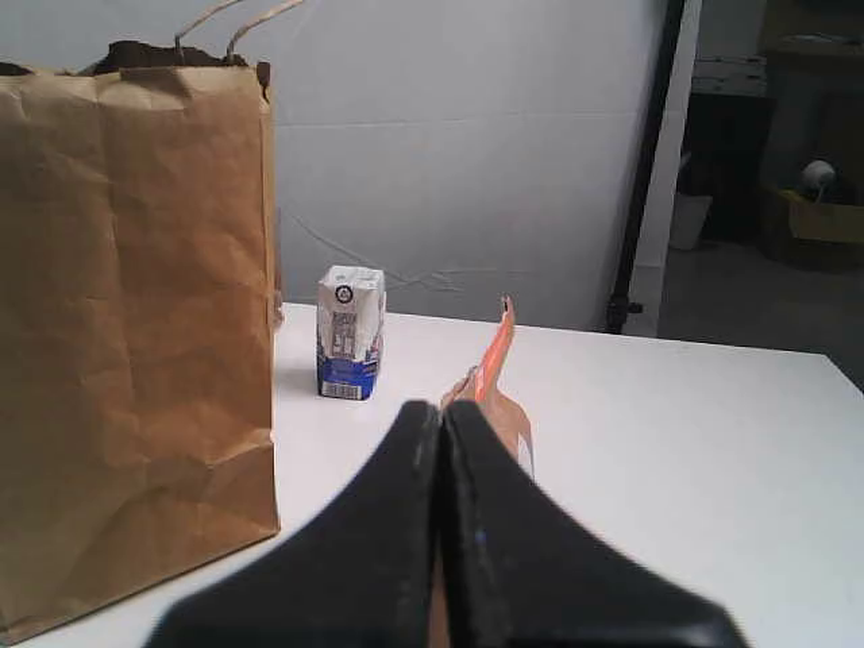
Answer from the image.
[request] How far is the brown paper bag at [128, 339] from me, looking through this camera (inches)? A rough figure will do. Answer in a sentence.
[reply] Seen from the camera, the brown paper bag at [128, 339] lies at a depth of 12 in.
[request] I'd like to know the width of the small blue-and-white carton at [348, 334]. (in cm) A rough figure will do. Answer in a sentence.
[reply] The span of the small blue-and-white carton at [348, 334] from edge to edge is 5 cm.
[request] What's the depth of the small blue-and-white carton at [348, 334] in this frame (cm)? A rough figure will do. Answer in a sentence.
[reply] The z-distance from the camera to the small blue-and-white carton at [348, 334] is 51 cm.
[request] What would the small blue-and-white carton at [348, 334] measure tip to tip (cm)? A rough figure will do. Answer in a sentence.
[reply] Tip to tip, the small blue-and-white carton at [348, 334] measures about 11 cm.
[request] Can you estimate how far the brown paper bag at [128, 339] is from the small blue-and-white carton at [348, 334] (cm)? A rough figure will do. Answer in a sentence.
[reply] As the crow flies, the small blue-and-white carton at [348, 334] to the brown paper bag at [128, 339] is 23 cm.
